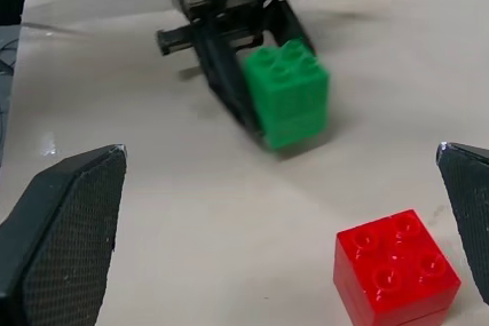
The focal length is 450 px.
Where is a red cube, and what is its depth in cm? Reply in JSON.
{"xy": [394, 275], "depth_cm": 15.5}
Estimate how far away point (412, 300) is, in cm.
15.0
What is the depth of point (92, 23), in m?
0.350
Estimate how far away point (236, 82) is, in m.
0.232
